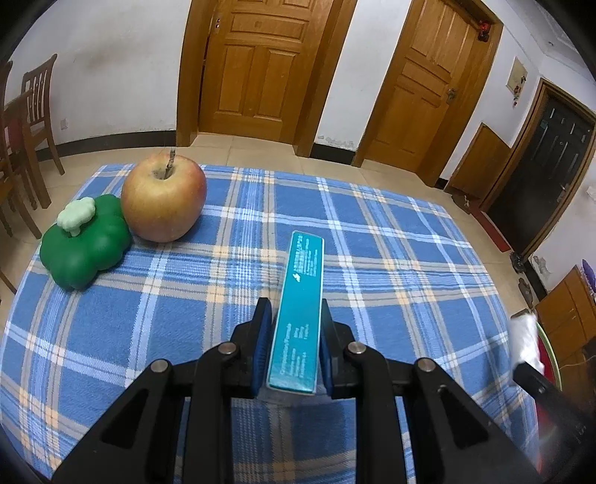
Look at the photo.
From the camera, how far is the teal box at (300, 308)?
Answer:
3.8 in
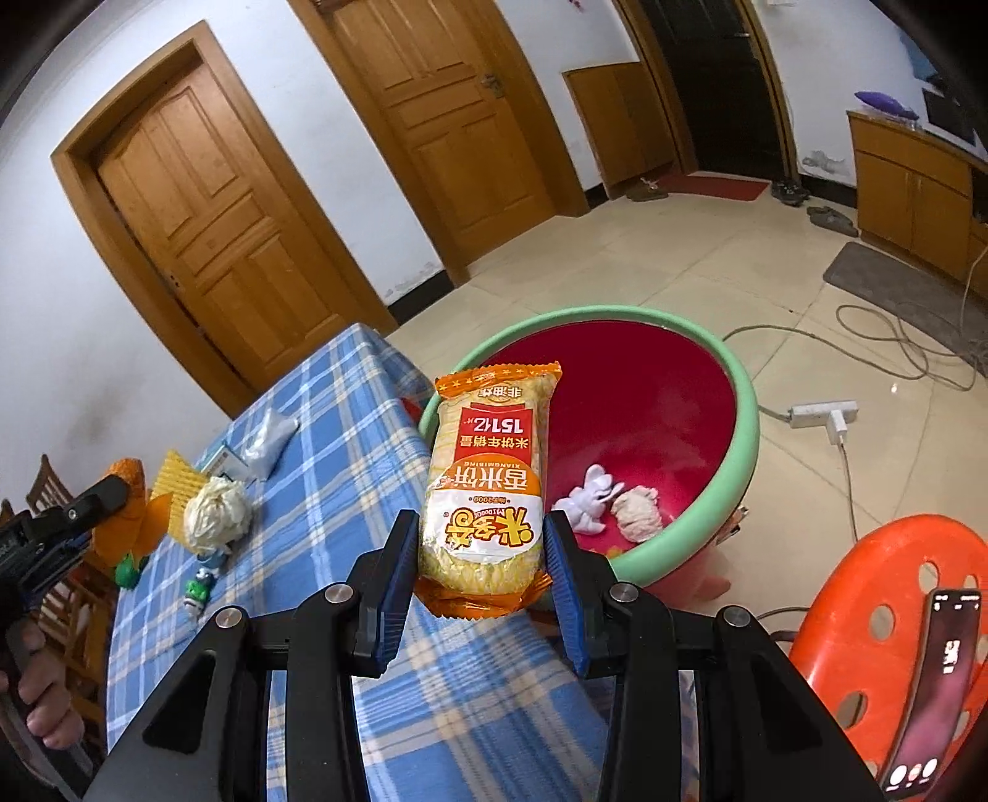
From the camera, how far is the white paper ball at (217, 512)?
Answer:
9.6 in
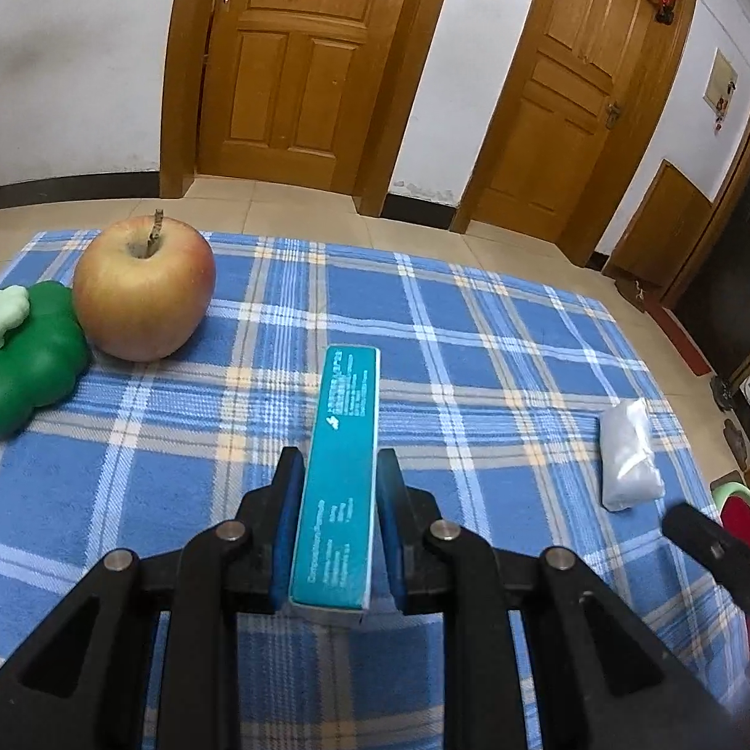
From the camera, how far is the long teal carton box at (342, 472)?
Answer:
3.9 in
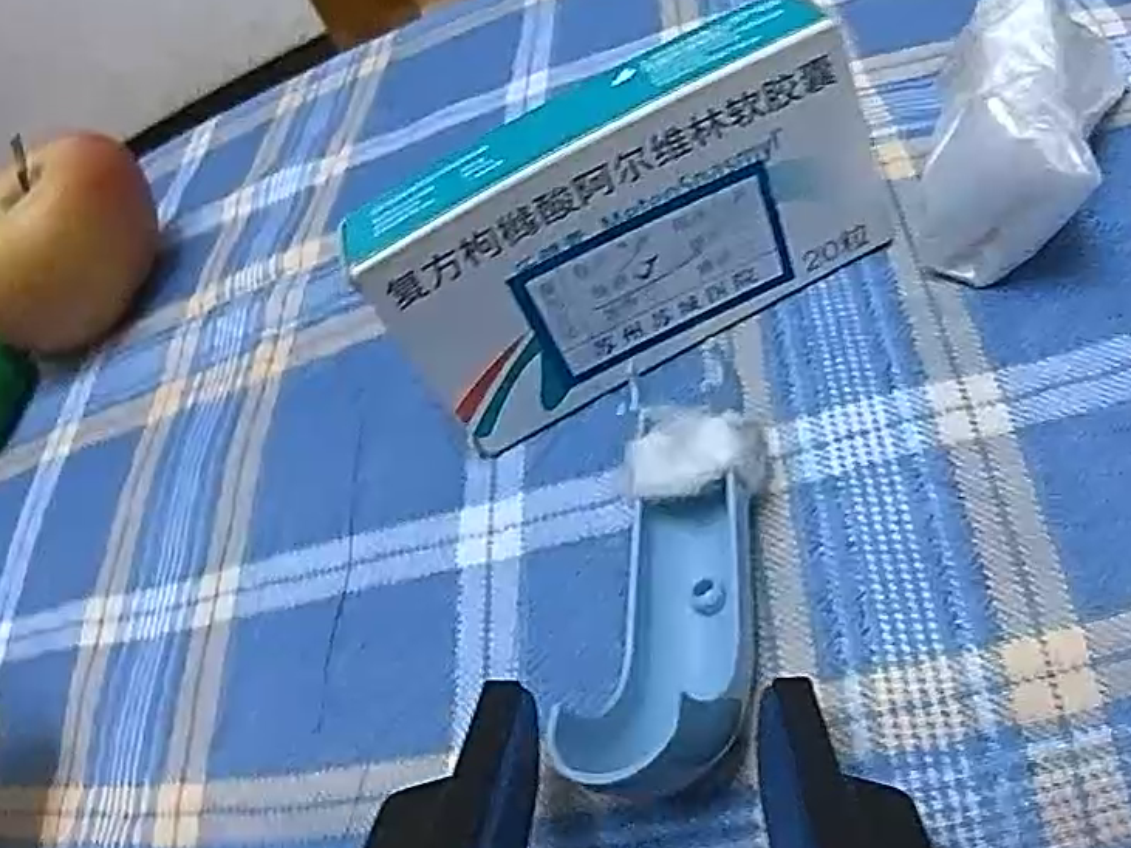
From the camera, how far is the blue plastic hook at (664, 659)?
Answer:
5.2 in
